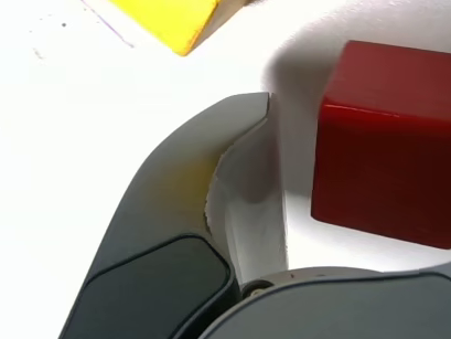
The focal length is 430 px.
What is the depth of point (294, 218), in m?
0.183
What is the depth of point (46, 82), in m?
0.184
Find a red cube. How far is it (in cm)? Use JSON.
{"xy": [404, 142], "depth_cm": 9.9}
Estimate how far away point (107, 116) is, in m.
0.184
